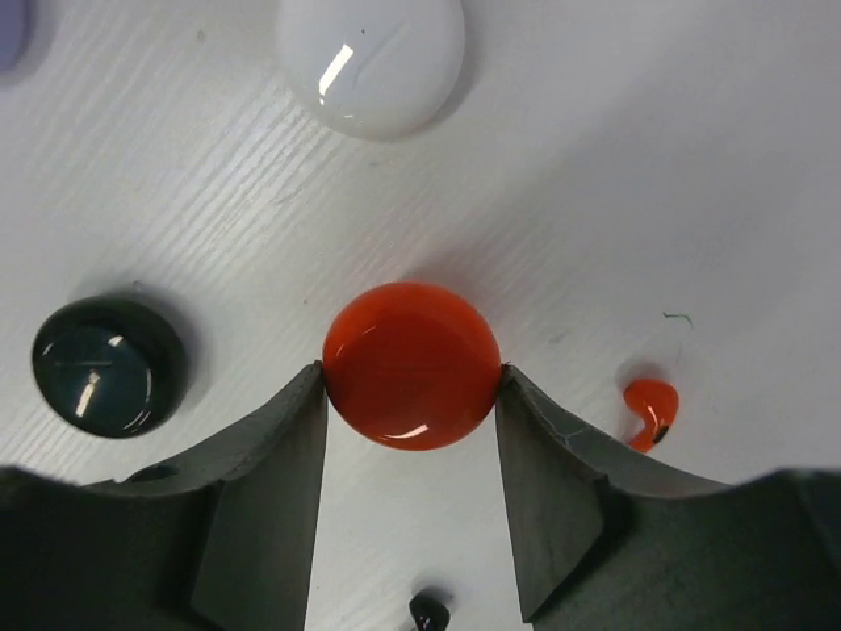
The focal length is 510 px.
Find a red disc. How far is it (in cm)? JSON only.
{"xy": [410, 366], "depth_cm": 13.1}
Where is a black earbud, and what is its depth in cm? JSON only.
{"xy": [430, 611], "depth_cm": 19.6}
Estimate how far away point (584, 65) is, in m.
0.142
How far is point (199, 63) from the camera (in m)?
0.148
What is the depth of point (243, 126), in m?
0.153
